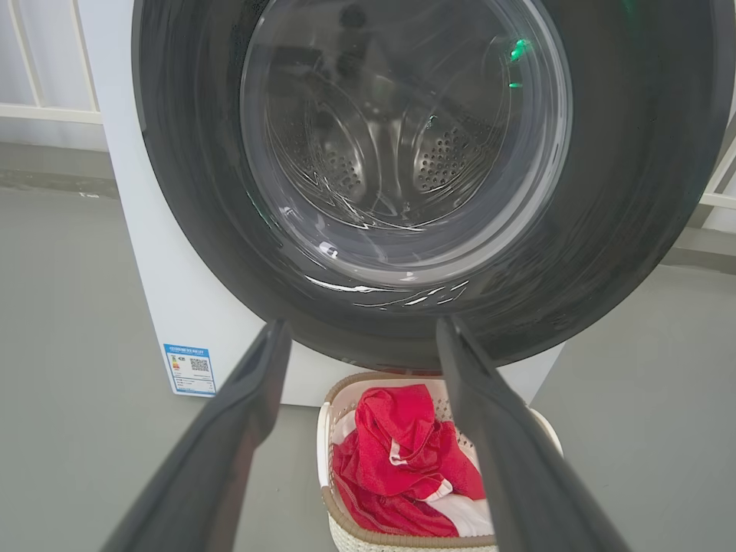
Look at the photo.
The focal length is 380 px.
Please report the distance between the lens and the surface at (77, 334).
(A) 0.453 metres
(B) 0.279 metres
(C) 0.737 metres
(D) 0.172 metres
=> (C)
what is distance of the surface at (568, 424) to the camera
(A) 0.687 metres
(B) 0.221 metres
(C) 0.125 metres
(D) 0.390 metres
=> (A)
The surface at (59, 110) from the surface at (77, 334), distance?
(A) 1.428 metres
(B) 0.819 metres
(C) 0.470 metres
(D) 2.489 metres
=> (B)
what depth is the surface at (713, 451) at
(A) 0.935 metres
(B) 0.664 metres
=> (B)
Checking: how far is the surface at (59, 110) from my camera right now?
(A) 1.096 metres
(B) 0.320 metres
(C) 0.592 metres
=> (A)
i need the depth for the surface at (310, 323)
(A) 0.271 metres
(B) 0.462 metres
(C) 0.789 metres
(D) 1.347 metres
=> (B)
Give me the depth of the surface at (709, 307).
(A) 1.086 metres
(B) 3.404 metres
(C) 0.614 metres
(D) 1.923 metres
=> (A)
Compute the depth of the surface at (111, 515) in camera coordinates.
(A) 0.296 metres
(B) 0.481 metres
=> (B)
